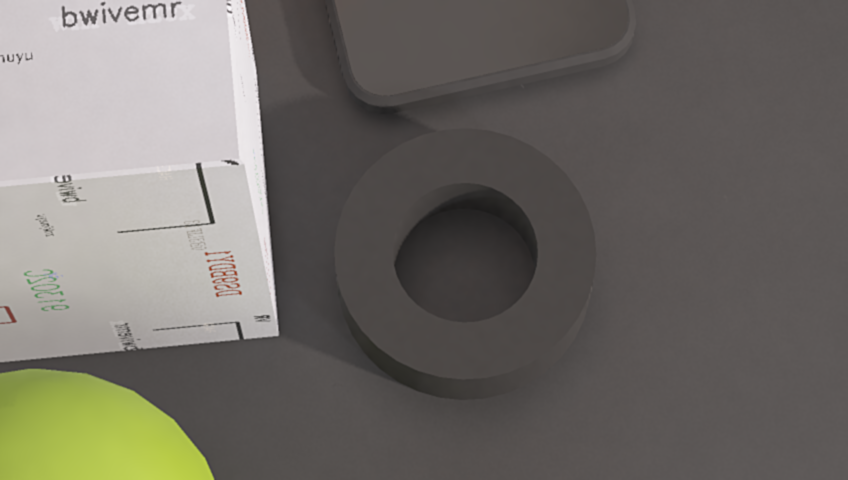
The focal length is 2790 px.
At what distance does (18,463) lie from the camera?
545 millimetres

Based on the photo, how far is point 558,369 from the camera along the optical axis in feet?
2.051

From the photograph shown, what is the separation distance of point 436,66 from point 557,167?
0.040 metres

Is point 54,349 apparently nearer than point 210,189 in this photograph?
No

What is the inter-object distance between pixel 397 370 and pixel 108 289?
0.236 feet

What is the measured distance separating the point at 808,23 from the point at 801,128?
26mm

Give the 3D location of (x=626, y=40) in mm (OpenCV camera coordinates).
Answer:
(46, -46, 640)

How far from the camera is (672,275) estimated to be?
0.632 metres

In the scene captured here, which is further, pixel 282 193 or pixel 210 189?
pixel 282 193

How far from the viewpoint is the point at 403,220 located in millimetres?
619

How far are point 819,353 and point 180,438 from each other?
0.492 ft

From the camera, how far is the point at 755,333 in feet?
2.059

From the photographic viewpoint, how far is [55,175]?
0.509 meters

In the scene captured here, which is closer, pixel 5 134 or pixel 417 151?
pixel 5 134

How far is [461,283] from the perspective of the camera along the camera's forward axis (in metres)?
0.631

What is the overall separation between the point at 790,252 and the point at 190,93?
0.578 ft

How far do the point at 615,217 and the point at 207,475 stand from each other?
0.121 metres

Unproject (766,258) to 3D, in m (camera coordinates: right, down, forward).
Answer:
(0.078, 0.004, 0.633)

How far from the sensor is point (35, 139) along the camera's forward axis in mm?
511

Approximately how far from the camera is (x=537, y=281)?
0.611 meters

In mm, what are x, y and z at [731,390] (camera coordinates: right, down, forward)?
(69, 34, 624)
